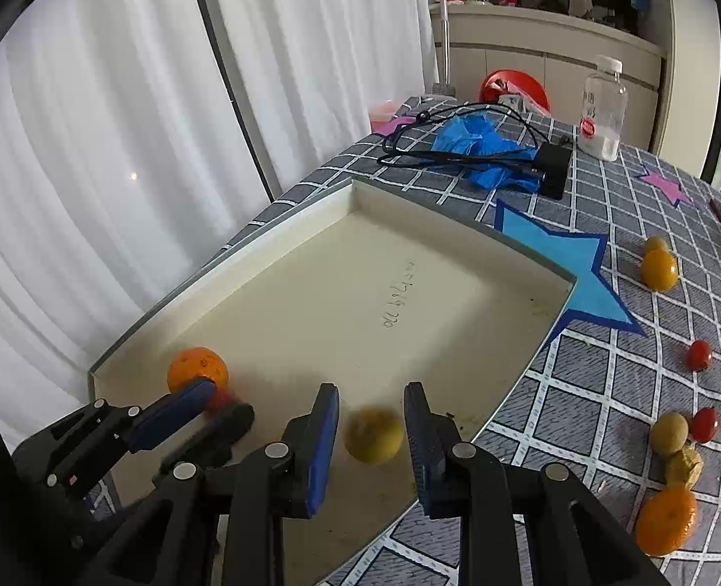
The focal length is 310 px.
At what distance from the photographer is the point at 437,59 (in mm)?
1144

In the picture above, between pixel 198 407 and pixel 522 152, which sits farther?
pixel 522 152

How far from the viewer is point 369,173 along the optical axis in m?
0.329

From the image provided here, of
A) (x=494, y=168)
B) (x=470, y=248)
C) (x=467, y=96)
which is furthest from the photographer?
(x=467, y=96)

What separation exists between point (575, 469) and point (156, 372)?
0.941 ft

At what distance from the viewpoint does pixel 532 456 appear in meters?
0.122

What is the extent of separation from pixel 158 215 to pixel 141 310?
0.191 m

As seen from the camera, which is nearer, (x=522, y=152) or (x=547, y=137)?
(x=522, y=152)

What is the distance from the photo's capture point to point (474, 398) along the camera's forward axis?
0.148 metres

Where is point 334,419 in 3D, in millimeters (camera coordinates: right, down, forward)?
(-10, 45, 103)

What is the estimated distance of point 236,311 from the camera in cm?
22.4

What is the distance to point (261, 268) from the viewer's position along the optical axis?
24.8 centimetres

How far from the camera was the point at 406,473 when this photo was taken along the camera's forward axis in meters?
0.129

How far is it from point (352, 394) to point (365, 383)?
0.033ft

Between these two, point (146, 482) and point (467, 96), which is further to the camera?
point (467, 96)

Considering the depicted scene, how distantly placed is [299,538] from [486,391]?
125 millimetres

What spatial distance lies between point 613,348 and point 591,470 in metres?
0.083

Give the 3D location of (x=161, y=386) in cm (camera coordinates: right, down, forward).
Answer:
(-15.0, 6.7, 18.8)

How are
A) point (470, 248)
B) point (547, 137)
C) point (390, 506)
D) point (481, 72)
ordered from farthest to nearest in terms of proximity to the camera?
point (481, 72), point (547, 137), point (470, 248), point (390, 506)

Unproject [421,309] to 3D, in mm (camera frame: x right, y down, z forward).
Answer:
(39, 11, 193)

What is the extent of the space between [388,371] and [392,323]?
0.034m

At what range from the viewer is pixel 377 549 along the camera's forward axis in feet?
0.353

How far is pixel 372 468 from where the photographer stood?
0.134m
